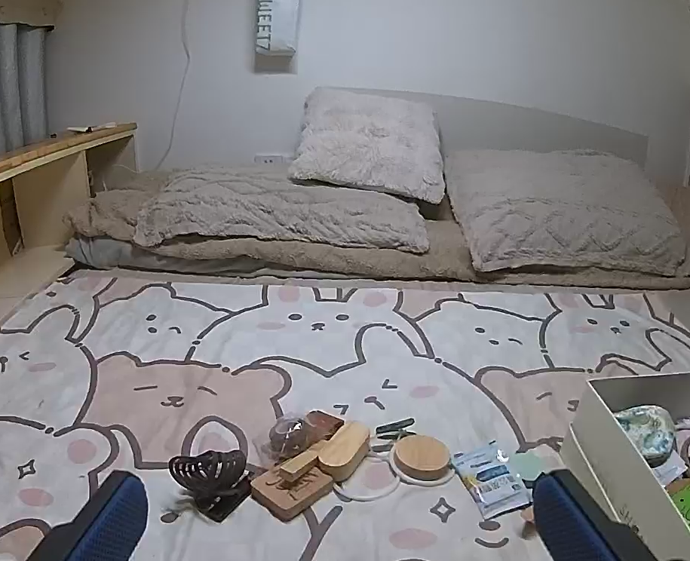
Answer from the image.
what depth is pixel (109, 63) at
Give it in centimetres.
roughly 122.1 cm
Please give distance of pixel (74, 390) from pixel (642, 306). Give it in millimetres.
roughly 1145 mm
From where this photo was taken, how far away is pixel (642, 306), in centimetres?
roughly 92.0 cm
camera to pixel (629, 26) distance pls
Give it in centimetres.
roughly 120.1 cm
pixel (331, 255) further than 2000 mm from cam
no
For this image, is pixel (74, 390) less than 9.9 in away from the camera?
no
